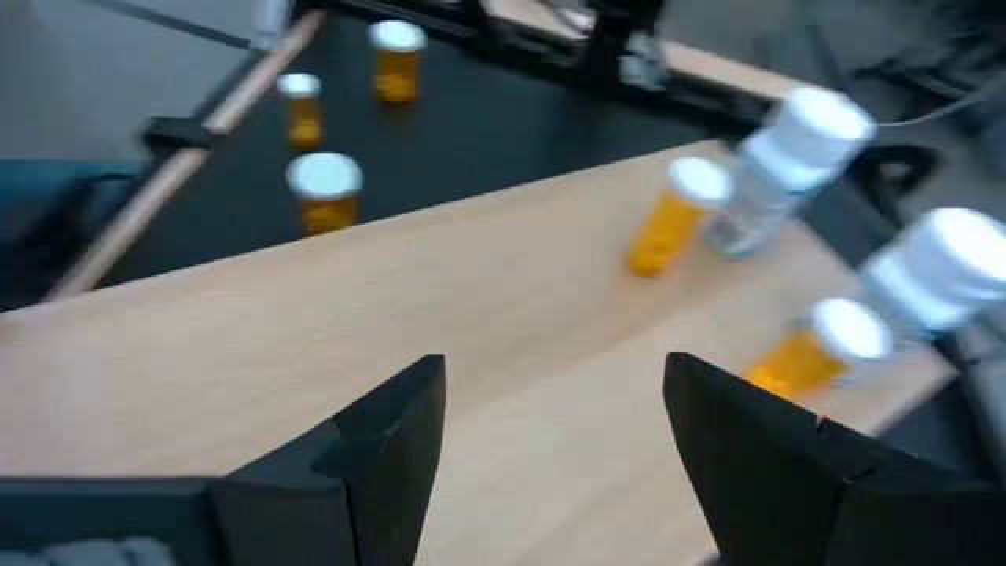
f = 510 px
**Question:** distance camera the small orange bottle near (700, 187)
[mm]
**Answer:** About 217 mm.

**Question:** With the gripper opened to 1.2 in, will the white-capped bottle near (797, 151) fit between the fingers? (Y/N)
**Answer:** N.

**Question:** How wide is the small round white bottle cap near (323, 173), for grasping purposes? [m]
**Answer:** About 0.052 m.

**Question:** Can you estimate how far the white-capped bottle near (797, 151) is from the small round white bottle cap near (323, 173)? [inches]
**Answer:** About 11.9 in.

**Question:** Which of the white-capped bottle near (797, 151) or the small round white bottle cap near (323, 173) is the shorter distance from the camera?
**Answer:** The white-capped bottle.

